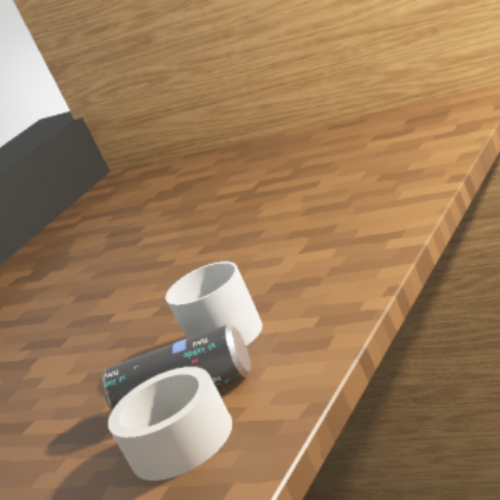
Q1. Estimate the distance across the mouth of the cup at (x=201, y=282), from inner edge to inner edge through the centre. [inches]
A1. 2.9 inches

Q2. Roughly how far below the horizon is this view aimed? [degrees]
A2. 21 deg

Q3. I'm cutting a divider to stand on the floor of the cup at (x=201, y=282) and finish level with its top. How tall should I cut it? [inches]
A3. 2.5 inches

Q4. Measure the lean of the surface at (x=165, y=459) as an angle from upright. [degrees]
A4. 0 deg

